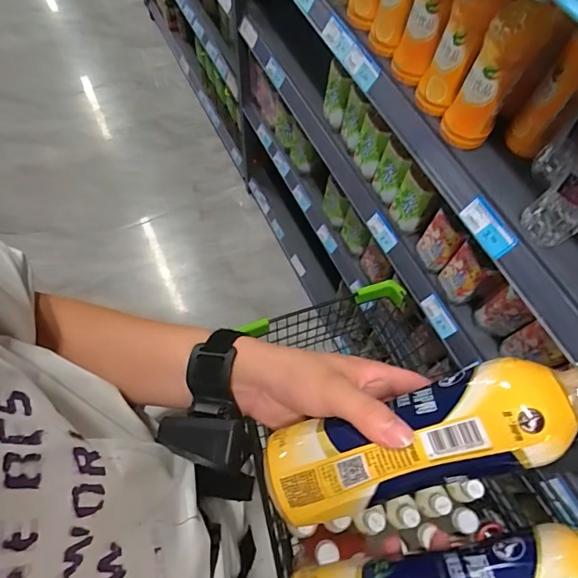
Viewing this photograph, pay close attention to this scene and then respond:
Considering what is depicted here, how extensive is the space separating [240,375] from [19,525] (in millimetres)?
164

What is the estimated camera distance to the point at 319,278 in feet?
5.425

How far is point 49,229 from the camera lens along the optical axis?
1.841 m

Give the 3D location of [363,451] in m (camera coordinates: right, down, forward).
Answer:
(0.046, 0.100, 0.275)

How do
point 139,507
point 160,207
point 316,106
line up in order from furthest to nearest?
point 160,207, point 316,106, point 139,507

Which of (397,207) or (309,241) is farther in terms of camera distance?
(309,241)

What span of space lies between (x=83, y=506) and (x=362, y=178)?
32.98 inches

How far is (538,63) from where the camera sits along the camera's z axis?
54.4cm

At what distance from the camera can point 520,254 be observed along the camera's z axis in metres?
0.595

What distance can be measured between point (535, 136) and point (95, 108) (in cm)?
221.6

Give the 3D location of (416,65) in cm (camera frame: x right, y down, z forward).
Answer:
(18.7, -33.1, 66.0)

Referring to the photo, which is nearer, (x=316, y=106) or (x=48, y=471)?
(x=48, y=471)

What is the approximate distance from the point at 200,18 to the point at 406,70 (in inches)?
48.10

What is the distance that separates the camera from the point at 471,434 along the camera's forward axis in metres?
0.254

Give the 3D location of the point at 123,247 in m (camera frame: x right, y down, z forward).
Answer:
(-0.683, -0.169, 1.786)

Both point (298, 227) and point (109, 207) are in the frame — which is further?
point (109, 207)

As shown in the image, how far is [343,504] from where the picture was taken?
0.278 metres

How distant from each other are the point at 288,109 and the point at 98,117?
1.431 m

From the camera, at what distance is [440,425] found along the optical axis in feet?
0.858

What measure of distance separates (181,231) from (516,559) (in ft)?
5.548

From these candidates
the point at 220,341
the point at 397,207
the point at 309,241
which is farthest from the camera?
the point at 309,241

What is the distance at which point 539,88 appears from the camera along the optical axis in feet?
1.879

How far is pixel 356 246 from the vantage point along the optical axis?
1.125 meters
